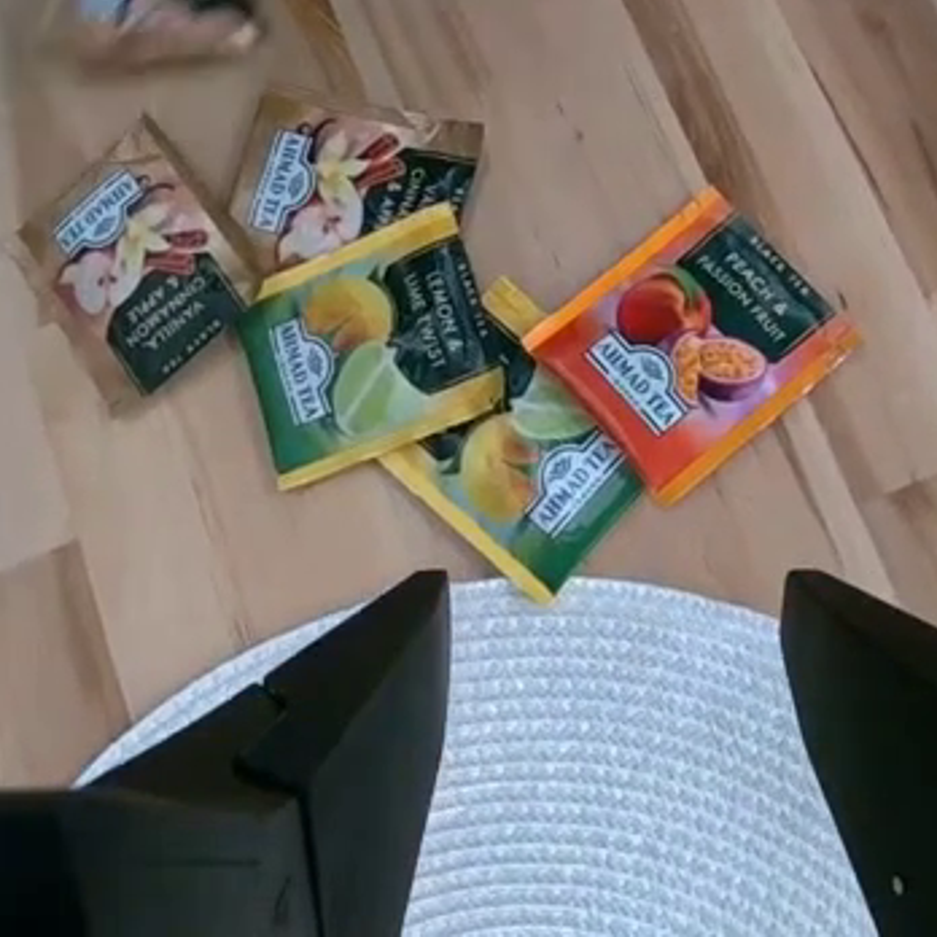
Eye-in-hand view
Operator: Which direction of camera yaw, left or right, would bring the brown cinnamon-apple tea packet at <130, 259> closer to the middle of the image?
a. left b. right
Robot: a
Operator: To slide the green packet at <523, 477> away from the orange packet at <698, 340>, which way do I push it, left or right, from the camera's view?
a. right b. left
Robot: b
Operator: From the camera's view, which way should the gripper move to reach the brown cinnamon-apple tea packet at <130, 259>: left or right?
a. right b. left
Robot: b
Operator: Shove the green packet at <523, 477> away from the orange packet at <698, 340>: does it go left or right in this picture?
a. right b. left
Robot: b
